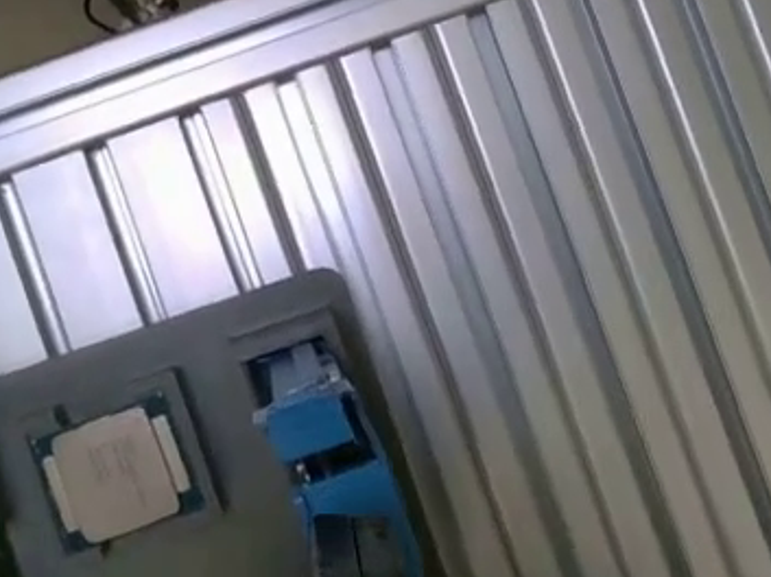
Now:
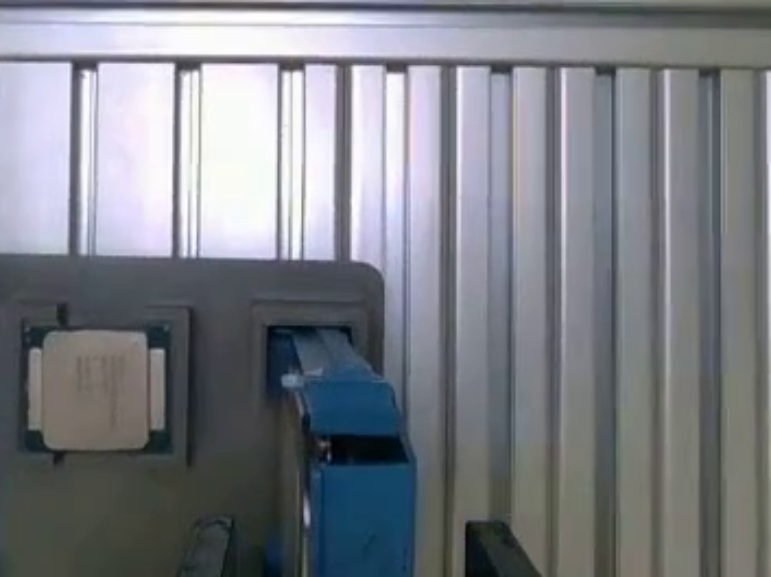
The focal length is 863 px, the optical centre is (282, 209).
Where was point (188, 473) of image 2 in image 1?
[228, 518]
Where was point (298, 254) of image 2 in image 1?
[257, 282]
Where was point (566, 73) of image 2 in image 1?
[441, 27]
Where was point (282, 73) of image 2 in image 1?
[184, 121]
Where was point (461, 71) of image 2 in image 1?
[345, 59]
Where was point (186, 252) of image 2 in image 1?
[156, 317]
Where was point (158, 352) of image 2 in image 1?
[160, 420]
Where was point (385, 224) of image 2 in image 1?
[326, 224]
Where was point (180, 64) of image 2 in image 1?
[87, 148]
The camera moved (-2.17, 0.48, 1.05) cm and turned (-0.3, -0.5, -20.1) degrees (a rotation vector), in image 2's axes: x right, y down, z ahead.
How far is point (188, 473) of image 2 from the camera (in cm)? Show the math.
Same point in image 1: (228, 518)
Lens distortion: small
With the camera's turn undone = (228, 518) rotated by (0.3, 0.5, 20.1) degrees = (134, 477)
Parallax in x = 134 - 188 = -54 px
Pixels from centre = 134 - 282 = -148 px
Depth = (focal length * move right - pixels from centre * move ahead) / parallax = (863 * (-2.17) - (-148) * 1.05) / (-54) = (-1872.71 - (-155.4)) / (-54) = -1717.31 / (-54) = 31.8 cm
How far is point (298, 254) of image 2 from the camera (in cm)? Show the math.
Same point in image 1: (257, 282)
Lens distortion: small
With the camera's turn undone = (257, 282) rotated by (0.3, 0.5, 20.1) degrees = (242, 266)
Parallax in x = 242 - 298 = -56 px
Pixels from centre = 242 - 282 = -40 px
Depth = (focal length * move right - pixels from centre * move ahead) / parallax = (863 * (-2.17) - (-40) * 1.05) / (-56) = (-1872.71 - (-42)) / (-56) = -1830.71 / (-56) = 32.7 cm
